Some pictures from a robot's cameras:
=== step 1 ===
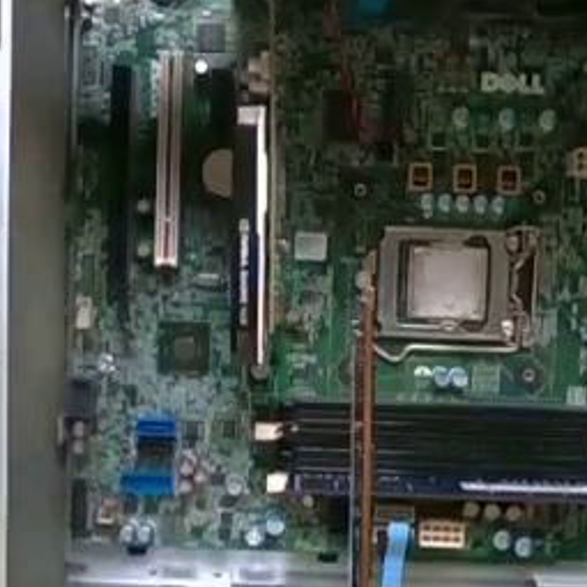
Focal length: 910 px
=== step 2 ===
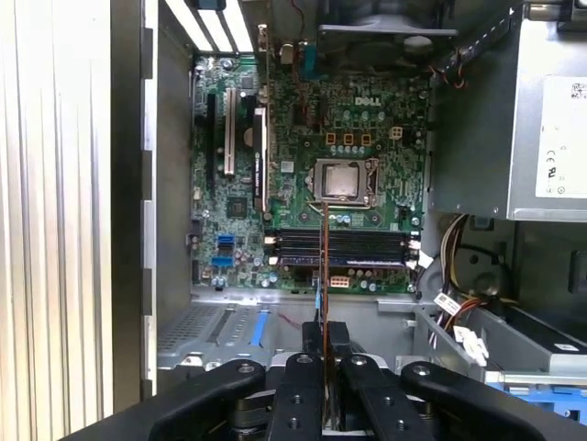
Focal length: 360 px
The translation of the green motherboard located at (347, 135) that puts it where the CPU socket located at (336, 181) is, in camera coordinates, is 0.010 metres left, 0.047 metres down and 0.005 metres forward.
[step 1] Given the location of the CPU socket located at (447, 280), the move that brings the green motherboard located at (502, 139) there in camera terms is 0.023 metres left, 0.059 metres down and 0.000 metres back.
